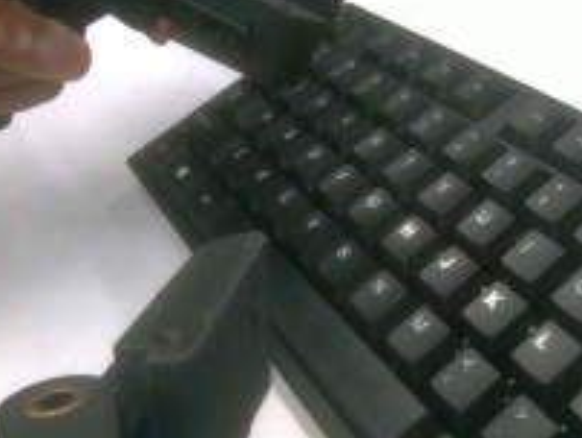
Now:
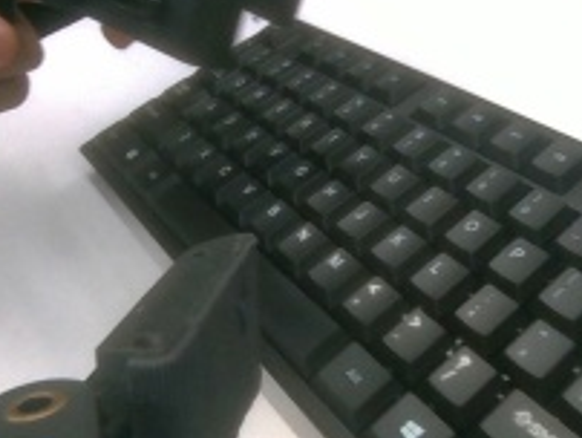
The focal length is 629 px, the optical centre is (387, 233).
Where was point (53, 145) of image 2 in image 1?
[99, 154]
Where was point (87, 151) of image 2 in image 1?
[134, 163]
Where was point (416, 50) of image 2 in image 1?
[495, 42]
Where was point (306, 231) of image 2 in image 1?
[383, 281]
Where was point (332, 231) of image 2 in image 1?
[412, 280]
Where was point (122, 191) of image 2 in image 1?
[169, 211]
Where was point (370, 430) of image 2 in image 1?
out of view
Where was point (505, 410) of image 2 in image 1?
out of view
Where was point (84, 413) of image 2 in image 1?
on the gripper
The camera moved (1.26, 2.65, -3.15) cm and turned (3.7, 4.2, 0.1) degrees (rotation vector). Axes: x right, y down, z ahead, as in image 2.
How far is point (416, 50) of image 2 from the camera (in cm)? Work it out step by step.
In image 1: (495, 42)
Lens distortion: small
Corrected for the turn = (495, 42) rotated by (-3.7, -4.2, -0.1) degrees = (446, 87)
Disparity in y = 87 − 50 = 37 px
Pixels from centre = 87 − 233 = -146 px
Depth = (focal length × move down − pixels from centre × move ahead) / disparity = (629 × 2.65 − (-146) × (-3.15)) / 37 = (1666.85 − 459.9) / 37 = 1206.95 / 37 = 32.6 cm
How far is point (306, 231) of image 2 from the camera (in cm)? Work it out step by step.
In image 1: (383, 281)
Lens distortion: small
Corrected for the turn = (383, 281) rotated by (-3.7, -4.2, -0.1) degrees = (337, 322)
Disparity in y = 322 − 231 = 91 px
Pixels from centre = 322 − 233 = 89 px
Depth = (focal length × move down − pixels from centre × move ahead) / disparity = (629 × 2.65 − 89 × (-3.15)) / 91 = (1666.85 − (-280.35)) / 91 = 1947.2 / 91 = 21.4 cm
